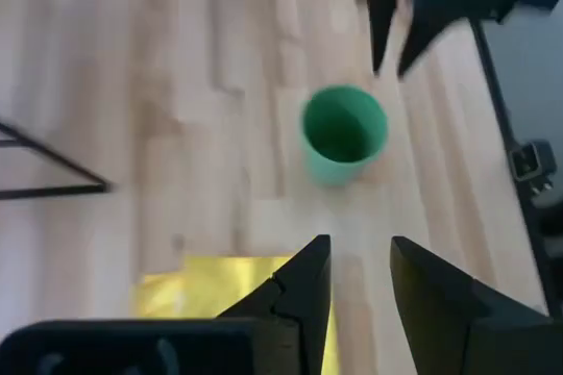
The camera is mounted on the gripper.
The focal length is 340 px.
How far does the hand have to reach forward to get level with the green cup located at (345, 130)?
That'd be 32.2 cm.
